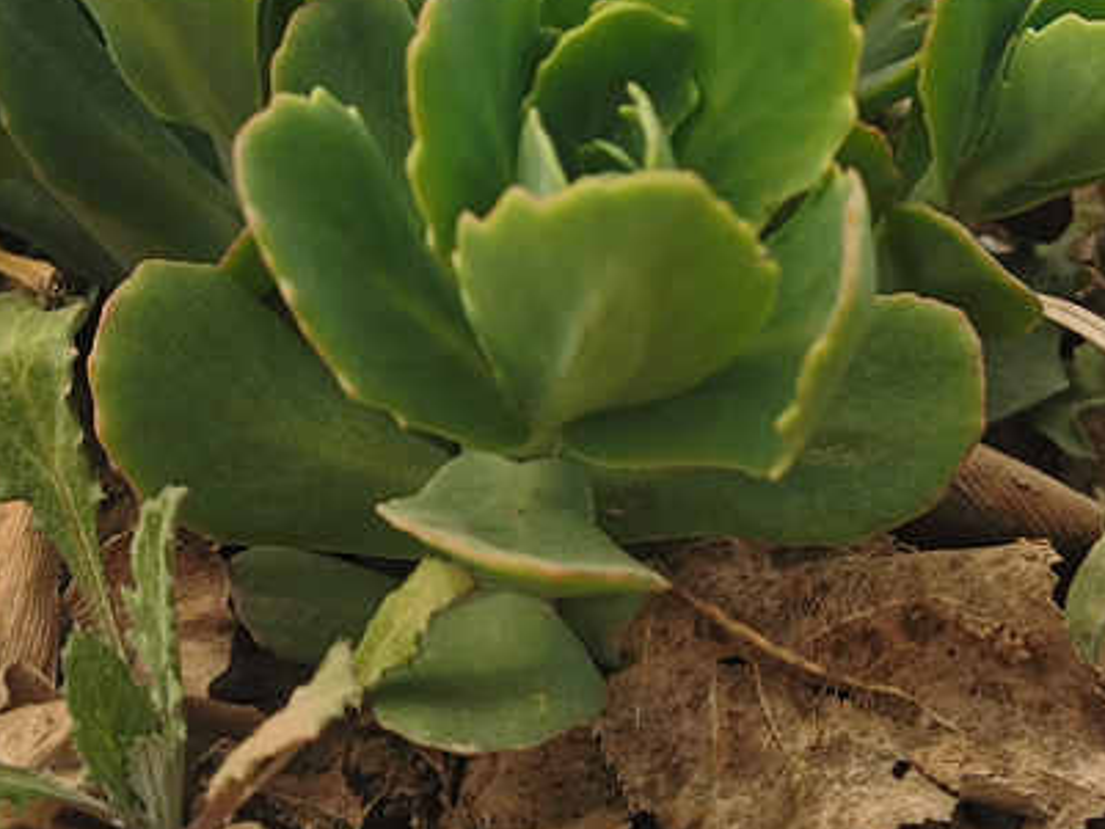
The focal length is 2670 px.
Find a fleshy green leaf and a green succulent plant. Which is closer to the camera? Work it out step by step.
Fleshy green leaf: pixel (847, 453), depth ~ 27.7 cm
Green succulent plant: pixel (546, 309), depth ~ 24.5 cm
Compare the depths: 24.5 < 27.7
Closer: green succulent plant
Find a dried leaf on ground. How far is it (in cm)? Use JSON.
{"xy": [861, 703], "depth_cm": 29.6}
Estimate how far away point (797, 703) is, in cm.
29.6
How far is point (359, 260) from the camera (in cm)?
26.0
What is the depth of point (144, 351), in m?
0.269
